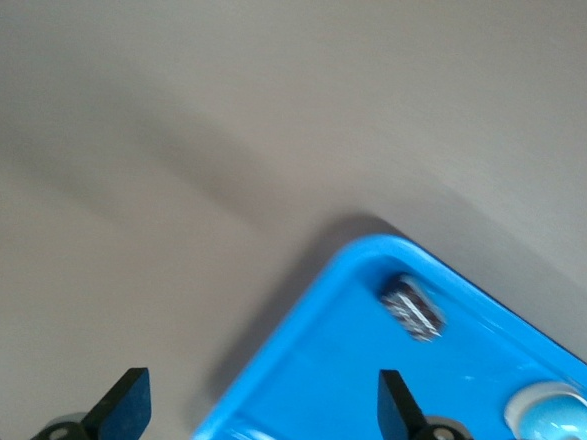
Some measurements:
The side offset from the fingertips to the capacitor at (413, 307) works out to 3.8 inches to the right.
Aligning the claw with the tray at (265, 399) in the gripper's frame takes 0.4 inches to the left and 3.4 inches down.
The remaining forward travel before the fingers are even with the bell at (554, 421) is 4.9 inches.
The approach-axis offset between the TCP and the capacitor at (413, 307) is 4.2 inches.
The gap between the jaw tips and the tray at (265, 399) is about 7.3 inches.
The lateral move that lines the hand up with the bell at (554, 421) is 8.5 inches to the right.
